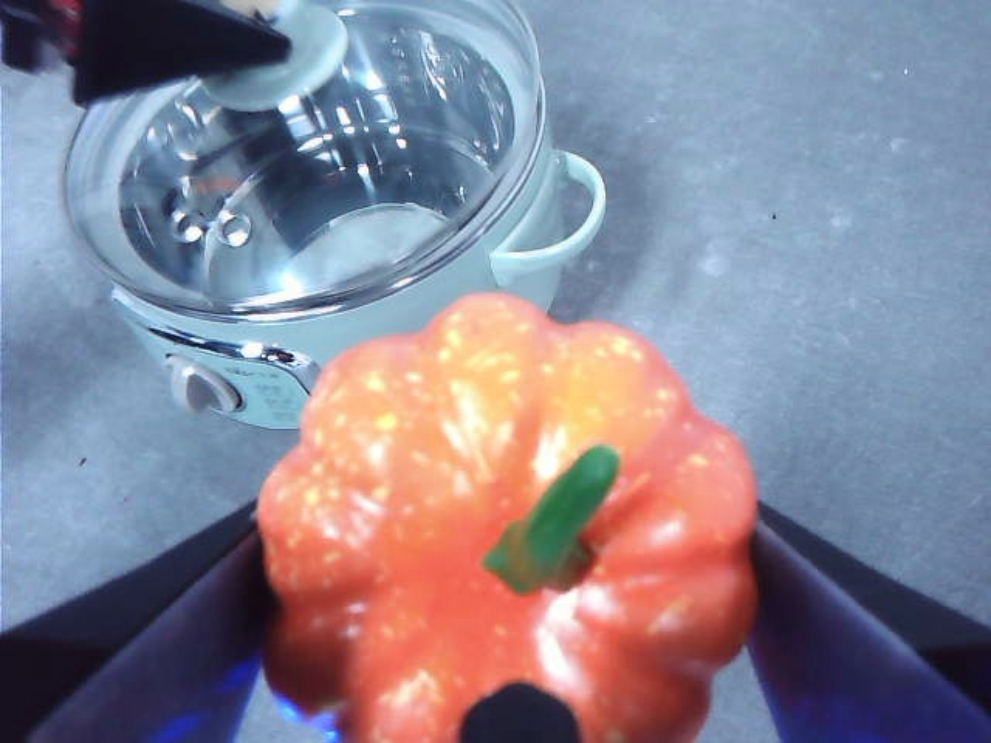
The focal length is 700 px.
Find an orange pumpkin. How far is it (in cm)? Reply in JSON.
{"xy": [511, 542], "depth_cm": 8.3}
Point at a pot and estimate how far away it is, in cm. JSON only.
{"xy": [389, 296], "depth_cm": 30.0}
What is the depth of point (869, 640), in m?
0.07
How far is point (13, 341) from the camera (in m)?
0.48
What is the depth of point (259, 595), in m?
0.09
